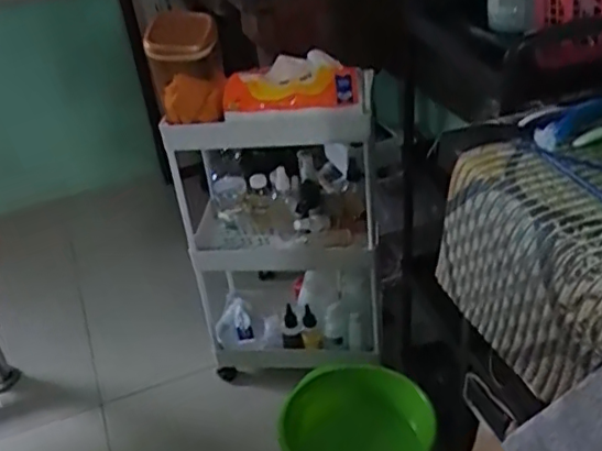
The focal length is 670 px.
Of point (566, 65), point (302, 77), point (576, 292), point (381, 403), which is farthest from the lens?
point (381, 403)

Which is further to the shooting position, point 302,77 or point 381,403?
point 381,403

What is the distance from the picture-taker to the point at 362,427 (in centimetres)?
129.2

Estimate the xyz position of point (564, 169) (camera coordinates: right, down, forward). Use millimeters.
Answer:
(240, -51, 620)

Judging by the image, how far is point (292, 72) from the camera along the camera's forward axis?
42.84 inches

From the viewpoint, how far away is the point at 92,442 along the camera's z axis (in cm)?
158.2

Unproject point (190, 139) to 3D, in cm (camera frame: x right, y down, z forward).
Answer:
(-19.1, -15.0, 116.8)

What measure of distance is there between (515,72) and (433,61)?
67.6cm

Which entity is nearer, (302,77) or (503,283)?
(503,283)

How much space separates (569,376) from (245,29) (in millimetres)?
909

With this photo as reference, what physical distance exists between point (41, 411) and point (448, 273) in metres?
1.175

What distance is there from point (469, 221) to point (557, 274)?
12.1cm

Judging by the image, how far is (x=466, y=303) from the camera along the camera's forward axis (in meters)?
0.687

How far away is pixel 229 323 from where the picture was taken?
59.14 inches

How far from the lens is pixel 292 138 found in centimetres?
111.8

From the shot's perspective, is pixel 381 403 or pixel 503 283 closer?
pixel 503 283

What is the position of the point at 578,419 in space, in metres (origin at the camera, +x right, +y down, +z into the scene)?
(0.214, 0.150, 0.525)

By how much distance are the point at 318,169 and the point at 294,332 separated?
367 millimetres

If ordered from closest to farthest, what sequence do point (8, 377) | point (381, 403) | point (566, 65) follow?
point (566, 65) → point (381, 403) → point (8, 377)

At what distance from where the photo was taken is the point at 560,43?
0.758 meters

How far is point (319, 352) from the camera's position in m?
1.412

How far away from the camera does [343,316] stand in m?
1.415

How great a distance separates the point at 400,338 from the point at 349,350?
0.356ft
